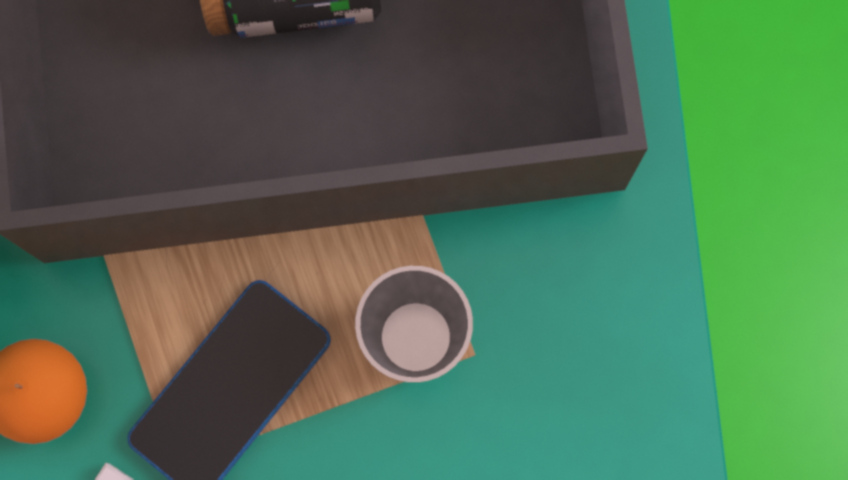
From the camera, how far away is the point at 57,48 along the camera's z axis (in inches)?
42.95

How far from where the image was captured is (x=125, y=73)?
1087mm

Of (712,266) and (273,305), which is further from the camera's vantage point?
(712,266)

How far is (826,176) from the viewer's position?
1.985 m

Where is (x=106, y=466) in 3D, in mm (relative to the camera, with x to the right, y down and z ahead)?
(-209, 149, 1027)

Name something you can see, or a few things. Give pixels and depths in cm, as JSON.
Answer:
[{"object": "phone", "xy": [230, 386], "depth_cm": 104.0}]

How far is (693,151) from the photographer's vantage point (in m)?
1.992

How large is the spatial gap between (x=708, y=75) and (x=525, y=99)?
98.2 cm

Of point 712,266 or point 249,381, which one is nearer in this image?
point 249,381

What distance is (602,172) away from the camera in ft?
3.297

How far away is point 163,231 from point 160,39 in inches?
6.16

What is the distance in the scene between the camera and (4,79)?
97.7 cm

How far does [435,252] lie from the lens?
3.488ft

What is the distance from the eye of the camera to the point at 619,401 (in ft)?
3.431

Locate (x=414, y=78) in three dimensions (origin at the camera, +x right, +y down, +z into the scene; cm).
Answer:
(-0.7, -11.2, 108.4)

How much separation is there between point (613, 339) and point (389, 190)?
0.194 meters

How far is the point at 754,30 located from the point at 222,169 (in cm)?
112.4

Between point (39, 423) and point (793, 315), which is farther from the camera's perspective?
point (793, 315)
